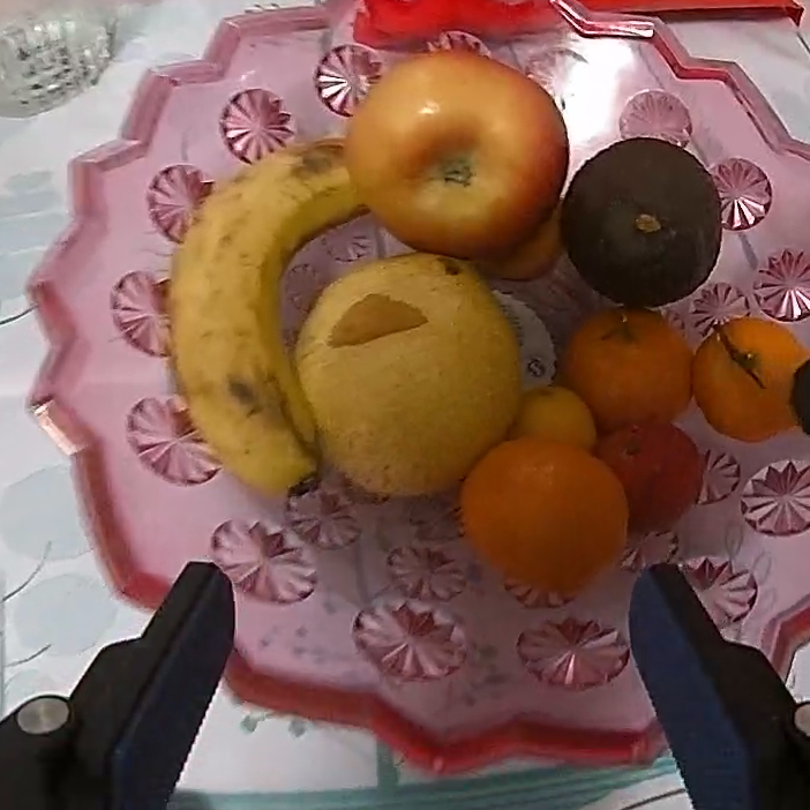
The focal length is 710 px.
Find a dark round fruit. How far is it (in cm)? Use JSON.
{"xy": [642, 215], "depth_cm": 19.4}
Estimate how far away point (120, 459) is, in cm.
16.7
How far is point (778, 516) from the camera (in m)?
0.194
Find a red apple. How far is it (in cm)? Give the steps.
Pixel: (456, 152)
Edge pixels: (367, 95), (548, 213)
Size in the image = sqrt((548 - 367)^2 + (213 - 95)^2) = 216 px
Actual size: about 6.2 cm
Distance = focal length * actual size / size in the image = 710 * 6.2 / 216 = 20.4 cm
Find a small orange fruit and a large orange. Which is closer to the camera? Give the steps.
Small orange fruit: pixel (622, 360), depth: about 21.8 cm
Large orange: pixel (539, 507), depth: about 17.7 cm
Compare the depths: 17.7 < 21.8
Answer: large orange
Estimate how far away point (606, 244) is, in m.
0.199
